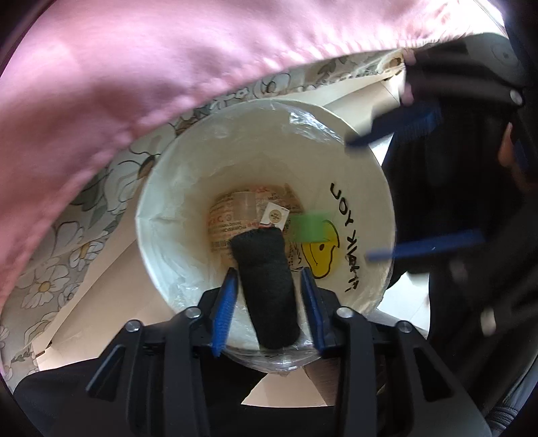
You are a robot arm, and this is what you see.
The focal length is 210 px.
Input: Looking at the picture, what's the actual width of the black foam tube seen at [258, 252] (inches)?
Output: 0.9
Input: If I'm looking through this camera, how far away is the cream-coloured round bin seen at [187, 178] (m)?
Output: 0.222
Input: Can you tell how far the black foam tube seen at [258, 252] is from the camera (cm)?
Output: 9.5
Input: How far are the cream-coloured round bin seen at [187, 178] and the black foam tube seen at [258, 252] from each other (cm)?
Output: 17.0
